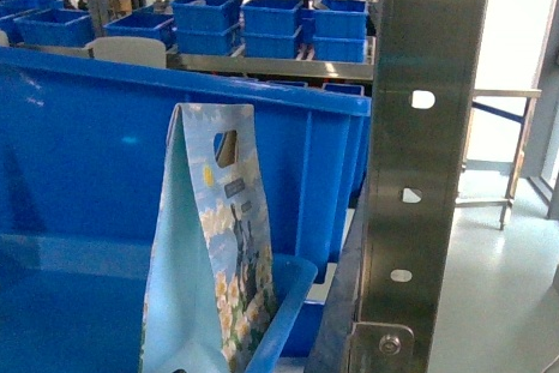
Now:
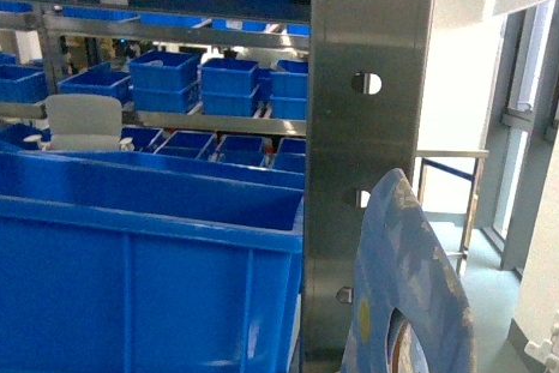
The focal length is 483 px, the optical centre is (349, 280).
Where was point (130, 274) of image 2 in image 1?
hidden
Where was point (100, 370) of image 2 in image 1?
hidden
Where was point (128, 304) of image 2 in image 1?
hidden
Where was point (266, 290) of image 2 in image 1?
[323, 157]
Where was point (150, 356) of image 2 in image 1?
hidden
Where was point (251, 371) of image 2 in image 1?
[306, 242]
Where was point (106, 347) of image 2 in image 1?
hidden
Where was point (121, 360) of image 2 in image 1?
hidden
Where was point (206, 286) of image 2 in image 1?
[265, 151]
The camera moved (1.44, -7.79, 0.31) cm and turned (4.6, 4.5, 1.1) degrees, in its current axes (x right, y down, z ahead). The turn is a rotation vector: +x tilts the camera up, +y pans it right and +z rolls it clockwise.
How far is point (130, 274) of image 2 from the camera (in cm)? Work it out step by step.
In image 1: hidden, so can't triangulate
Estimated depth ≈ 39.0 cm
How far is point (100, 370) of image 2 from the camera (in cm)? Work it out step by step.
In image 1: hidden, so can't triangulate
Estimated depth ≈ 41.6 cm
